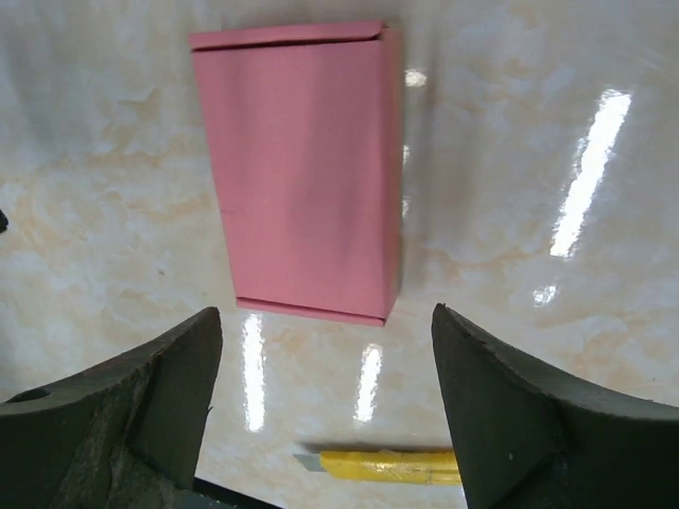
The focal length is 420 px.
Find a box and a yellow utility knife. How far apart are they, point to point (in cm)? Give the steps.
Box: at (300, 101), depth ≈ 16.2 cm
Yellow utility knife: at (383, 467), depth ≈ 26.5 cm
Difference in the image plane ≈ 20.0 cm
Depth difference = 26.5 − 16.2 = 10.3 cm
Distance = √(difference in the image plane² + depth difference²) = √(20.0² + 10.3²) = 22.5 cm
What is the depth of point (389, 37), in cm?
15.2
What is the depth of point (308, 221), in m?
0.185
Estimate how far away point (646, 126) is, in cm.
15.7
